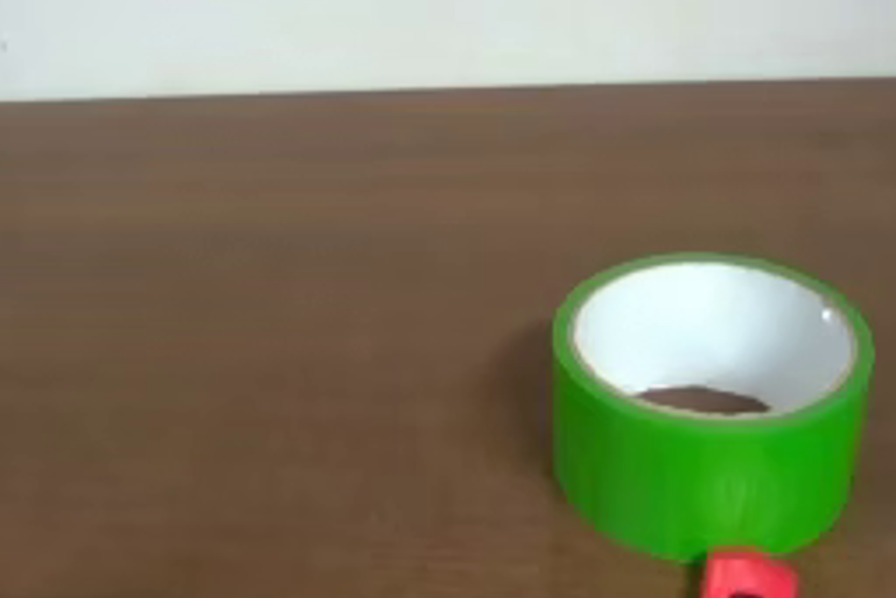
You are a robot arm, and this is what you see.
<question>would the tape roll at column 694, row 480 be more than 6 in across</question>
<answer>No</answer>
